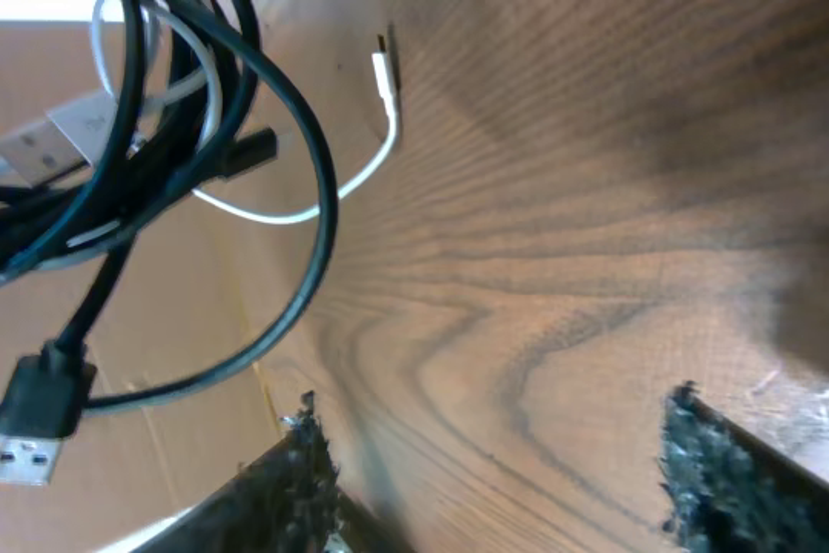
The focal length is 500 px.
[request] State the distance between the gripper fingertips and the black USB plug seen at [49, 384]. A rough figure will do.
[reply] 4 in
